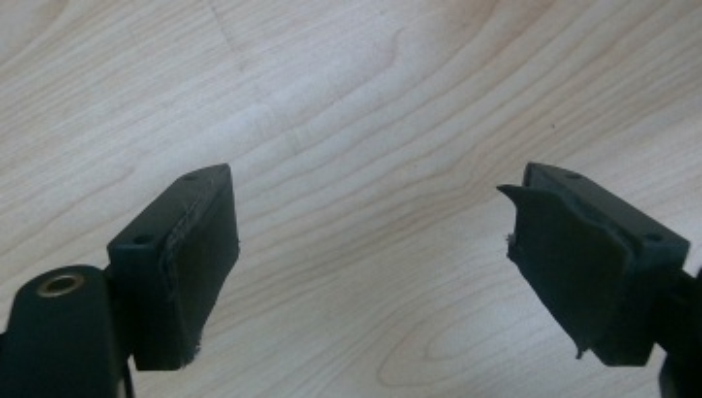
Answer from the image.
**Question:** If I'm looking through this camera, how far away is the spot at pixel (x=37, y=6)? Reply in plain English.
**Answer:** Seen from the camera, the spot at pixel (x=37, y=6) lies at a depth of 202 mm.

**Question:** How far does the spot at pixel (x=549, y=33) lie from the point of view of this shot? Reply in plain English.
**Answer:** The spot at pixel (x=549, y=33) is at a depth of 184 mm.

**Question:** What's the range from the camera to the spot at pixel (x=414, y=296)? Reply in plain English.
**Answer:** The distance from the camera to the spot at pixel (x=414, y=296) is 172 mm.

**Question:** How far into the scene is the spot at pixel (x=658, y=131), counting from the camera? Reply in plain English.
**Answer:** Relative to the camera, the spot at pixel (x=658, y=131) sits at a depth of 175 mm.

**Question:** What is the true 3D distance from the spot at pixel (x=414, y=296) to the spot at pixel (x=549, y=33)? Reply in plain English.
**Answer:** In the real scene, the spot at pixel (x=414, y=296) and the spot at pixel (x=549, y=33) are separated by 128 mm, point to point.

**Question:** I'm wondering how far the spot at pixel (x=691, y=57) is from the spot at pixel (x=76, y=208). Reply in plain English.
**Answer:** From the spot at pixel (x=76, y=208) to the spot at pixel (x=691, y=57) it is 276 mm.

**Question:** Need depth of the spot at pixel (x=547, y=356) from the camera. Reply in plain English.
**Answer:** Judging by eye, the spot at pixel (x=547, y=356) is 166 mm from the camera.

